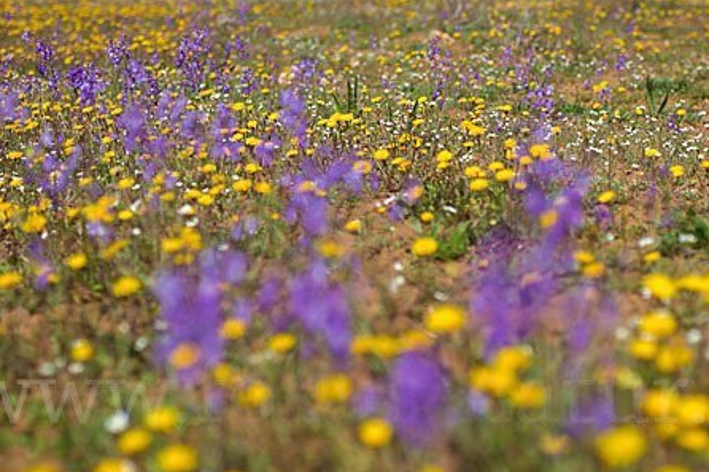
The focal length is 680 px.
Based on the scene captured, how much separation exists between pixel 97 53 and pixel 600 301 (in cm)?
1065

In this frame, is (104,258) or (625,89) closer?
(104,258)

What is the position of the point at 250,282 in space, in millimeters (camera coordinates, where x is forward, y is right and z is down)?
(4385, -664, 297)

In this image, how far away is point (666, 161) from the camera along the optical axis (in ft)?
20.8

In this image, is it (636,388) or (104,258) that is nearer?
(636,388)

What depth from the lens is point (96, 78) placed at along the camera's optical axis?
870 centimetres

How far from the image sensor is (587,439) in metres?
2.60

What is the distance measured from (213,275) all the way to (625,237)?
2942 mm

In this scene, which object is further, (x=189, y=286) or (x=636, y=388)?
(x=189, y=286)

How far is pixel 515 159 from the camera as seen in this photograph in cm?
607

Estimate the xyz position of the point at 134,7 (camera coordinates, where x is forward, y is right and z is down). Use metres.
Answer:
(16.33, -5.11, -5.31)

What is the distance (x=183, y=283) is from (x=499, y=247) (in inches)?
84.7

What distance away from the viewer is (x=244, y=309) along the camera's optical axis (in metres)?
3.51

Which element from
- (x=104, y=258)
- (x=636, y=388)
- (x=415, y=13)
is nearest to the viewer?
(x=636, y=388)

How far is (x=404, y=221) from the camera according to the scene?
5.32 metres

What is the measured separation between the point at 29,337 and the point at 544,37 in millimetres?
11016

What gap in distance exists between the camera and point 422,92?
9227mm

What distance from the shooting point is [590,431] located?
2606 millimetres

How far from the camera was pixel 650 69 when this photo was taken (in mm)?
10940

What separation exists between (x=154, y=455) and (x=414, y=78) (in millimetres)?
8122

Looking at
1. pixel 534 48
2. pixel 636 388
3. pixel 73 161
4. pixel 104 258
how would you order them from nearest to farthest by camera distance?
pixel 636 388 → pixel 104 258 → pixel 73 161 → pixel 534 48

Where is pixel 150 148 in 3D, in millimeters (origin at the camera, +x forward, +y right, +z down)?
(6645, -1947, -831)

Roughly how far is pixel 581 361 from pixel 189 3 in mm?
16509
